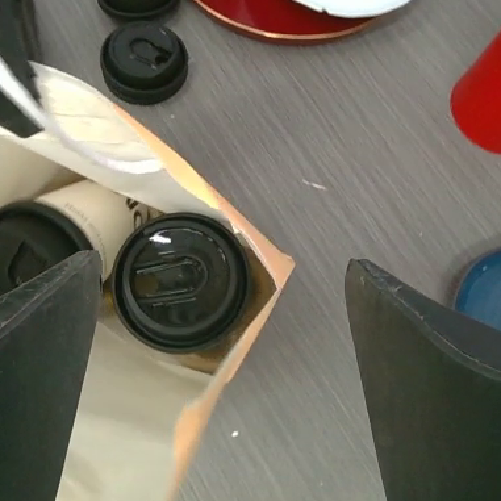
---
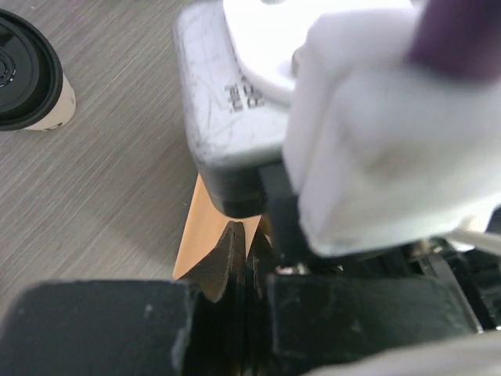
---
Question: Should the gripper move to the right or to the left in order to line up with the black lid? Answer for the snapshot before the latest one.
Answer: left

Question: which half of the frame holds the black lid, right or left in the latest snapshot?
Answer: left

